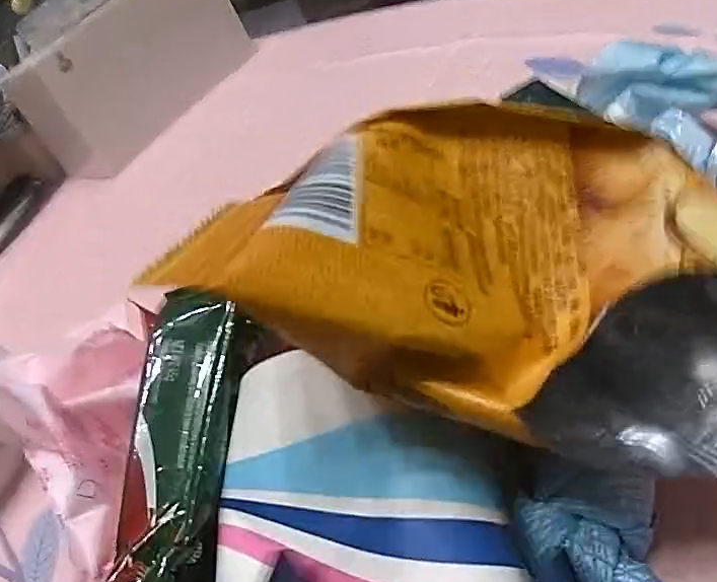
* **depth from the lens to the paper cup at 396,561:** 107 mm
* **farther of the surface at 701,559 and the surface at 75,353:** the surface at 75,353
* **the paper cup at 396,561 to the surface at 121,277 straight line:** 284 mm
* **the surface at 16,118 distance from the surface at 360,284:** 565 mm
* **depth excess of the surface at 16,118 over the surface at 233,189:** 162 mm
